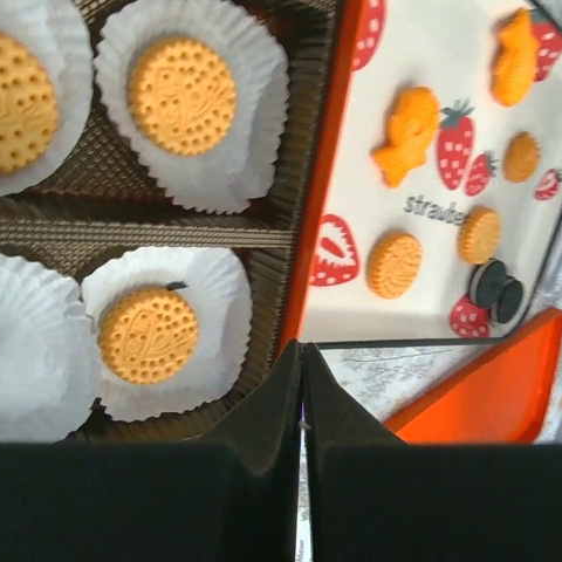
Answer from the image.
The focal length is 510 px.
Suppose a robot drags the orange-yellow cookie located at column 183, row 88 a little to the right. Relative to the image, is that away from the centre or toward the centre? Answer: toward the centre
Would the NumPy slice img[:, img.shape[1] // 2:] include the orange-yellow cookie? Answer: no
